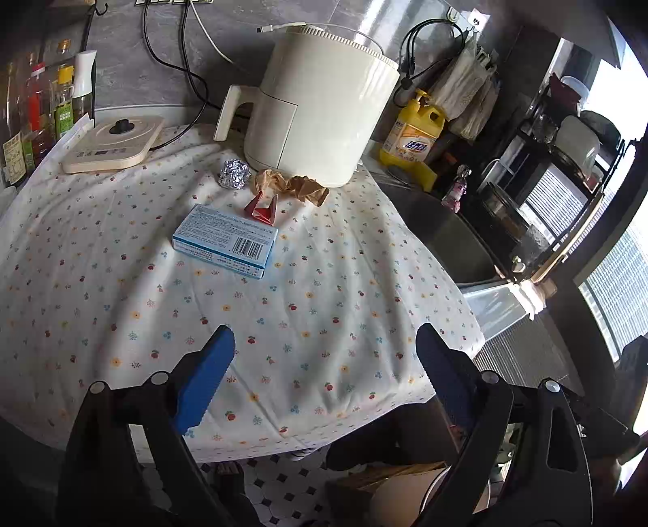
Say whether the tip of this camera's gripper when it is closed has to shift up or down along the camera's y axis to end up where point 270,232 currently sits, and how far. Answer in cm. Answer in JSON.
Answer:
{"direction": "up", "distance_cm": 6.5}

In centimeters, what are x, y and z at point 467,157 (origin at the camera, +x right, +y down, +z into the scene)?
(45.4, -32.2, 64.3)

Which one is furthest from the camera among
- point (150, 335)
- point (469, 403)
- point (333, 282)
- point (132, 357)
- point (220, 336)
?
point (333, 282)

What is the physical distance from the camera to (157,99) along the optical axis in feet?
1.225

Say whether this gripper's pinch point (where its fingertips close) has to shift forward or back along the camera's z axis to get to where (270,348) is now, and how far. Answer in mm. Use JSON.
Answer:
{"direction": "forward", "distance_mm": 77}

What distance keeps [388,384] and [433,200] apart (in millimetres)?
572

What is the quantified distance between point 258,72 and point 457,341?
0.628m

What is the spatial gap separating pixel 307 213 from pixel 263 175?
85 mm

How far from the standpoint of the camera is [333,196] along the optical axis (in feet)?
1.395

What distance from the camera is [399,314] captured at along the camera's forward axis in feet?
0.906

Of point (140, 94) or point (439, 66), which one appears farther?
point (439, 66)

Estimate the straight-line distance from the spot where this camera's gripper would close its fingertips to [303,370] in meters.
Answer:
0.096

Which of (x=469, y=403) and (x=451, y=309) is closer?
(x=469, y=403)

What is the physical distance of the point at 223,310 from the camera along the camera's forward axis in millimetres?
214

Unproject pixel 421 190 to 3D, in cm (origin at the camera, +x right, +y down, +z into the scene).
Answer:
(27.1, -19.1, 63.5)

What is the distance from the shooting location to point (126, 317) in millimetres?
162

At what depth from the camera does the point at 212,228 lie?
245 millimetres

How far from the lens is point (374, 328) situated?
0.259m

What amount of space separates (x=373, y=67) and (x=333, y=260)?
11.03 inches

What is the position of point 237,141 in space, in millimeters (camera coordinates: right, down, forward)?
(-173, -237, 440)

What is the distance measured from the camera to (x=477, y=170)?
62.3 cm

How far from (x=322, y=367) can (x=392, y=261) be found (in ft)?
0.598

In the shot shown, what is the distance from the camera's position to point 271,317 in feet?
0.750

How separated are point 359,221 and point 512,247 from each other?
1.500 feet

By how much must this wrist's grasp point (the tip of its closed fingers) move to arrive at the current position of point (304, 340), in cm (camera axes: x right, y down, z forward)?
(-1.8, 4.1, 9.4)

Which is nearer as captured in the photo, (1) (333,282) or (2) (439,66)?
(1) (333,282)

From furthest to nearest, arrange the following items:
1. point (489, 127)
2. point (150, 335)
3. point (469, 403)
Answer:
point (489, 127)
point (150, 335)
point (469, 403)
